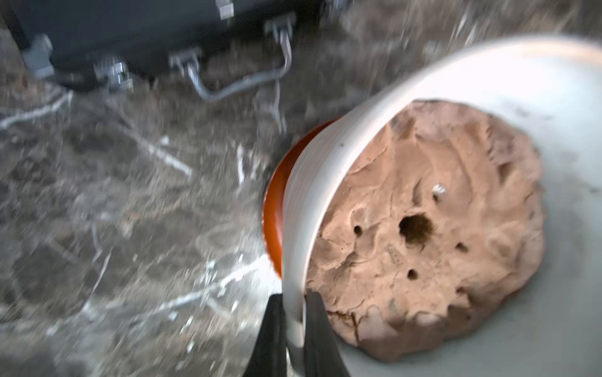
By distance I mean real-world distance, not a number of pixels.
How far apart, point to point, are point (373, 55) and point (98, 348)? Answer: I get 451 millimetres.
How far apart, point to point, are point (118, 45) and point (128, 194)? Answer: I get 139 millimetres.
How far apart, point to point, are point (68, 240) and point (304, 21)? Answer: I get 334 millimetres.
hey which is further back, point (118, 45) or point (373, 55) Answer: That would be point (373, 55).
How far is point (128, 194) from me, looking through this camera? Answer: Close to 231 millimetres.
So how far away from us is point (68, 240) in this picture? Answer: Approximately 227 millimetres.
Tell me how far into the scene point (304, 21) sits, measured from the camera. Answer: Looks like 222 millimetres.
What's the camera's distance to point (98, 348)? Answer: It's roughly 242 millimetres from the lens.
